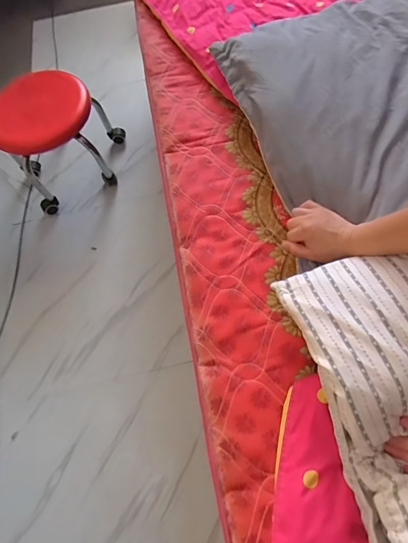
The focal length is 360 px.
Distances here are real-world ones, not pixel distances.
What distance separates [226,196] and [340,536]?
54.7 centimetres

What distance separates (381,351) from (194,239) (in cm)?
37.1

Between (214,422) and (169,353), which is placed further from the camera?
(169,353)

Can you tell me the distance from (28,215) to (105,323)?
0.514 metres

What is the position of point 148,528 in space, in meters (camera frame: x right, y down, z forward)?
(-0.125, 0.591, 0.848)

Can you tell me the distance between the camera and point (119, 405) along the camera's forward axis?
3.418ft

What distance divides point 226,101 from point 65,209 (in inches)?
30.22

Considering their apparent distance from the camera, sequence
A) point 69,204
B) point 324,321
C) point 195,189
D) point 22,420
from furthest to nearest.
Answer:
point 69,204 → point 22,420 → point 195,189 → point 324,321

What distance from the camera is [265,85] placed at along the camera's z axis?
68.6cm

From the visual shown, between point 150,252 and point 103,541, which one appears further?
point 150,252

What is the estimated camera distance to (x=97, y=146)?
1386mm

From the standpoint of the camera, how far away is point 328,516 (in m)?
0.427

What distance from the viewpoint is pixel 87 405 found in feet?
3.431

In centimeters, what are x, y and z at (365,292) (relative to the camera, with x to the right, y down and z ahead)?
(21.4, 2.7, 45.9)

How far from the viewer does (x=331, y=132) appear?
61.1 cm

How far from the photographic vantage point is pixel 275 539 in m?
0.442

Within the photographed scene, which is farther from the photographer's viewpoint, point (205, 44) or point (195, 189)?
point (205, 44)

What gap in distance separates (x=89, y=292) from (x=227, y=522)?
857 mm

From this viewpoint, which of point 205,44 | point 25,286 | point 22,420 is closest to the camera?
point 205,44

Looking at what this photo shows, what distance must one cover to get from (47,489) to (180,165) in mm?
882

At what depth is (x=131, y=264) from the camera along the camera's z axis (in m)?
1.240

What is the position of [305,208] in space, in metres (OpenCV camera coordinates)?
(0.173, -0.108, 0.591)

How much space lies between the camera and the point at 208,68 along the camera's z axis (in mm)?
826
